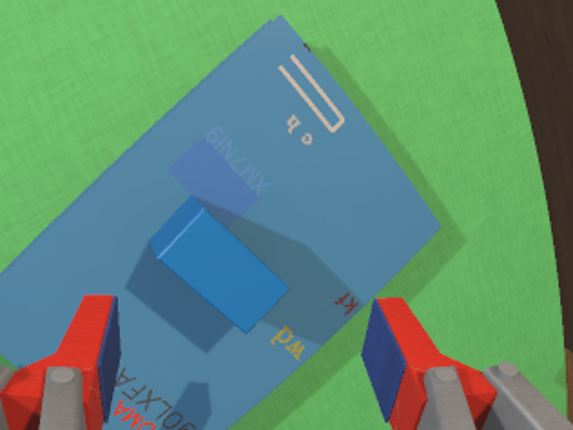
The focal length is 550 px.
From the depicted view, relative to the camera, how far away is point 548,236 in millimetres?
287

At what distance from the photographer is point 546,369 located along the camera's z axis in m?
0.312

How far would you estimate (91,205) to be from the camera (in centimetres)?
19.0

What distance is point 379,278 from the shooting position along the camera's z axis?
236 millimetres

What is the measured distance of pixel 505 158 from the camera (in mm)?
265

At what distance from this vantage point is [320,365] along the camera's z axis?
0.254 meters

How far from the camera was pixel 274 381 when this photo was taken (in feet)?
0.756

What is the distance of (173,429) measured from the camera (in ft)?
0.722

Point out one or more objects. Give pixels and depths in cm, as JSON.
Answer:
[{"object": "book", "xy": [271, 193], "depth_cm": 21.2}, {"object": "block", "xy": [218, 265], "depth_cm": 18.3}]
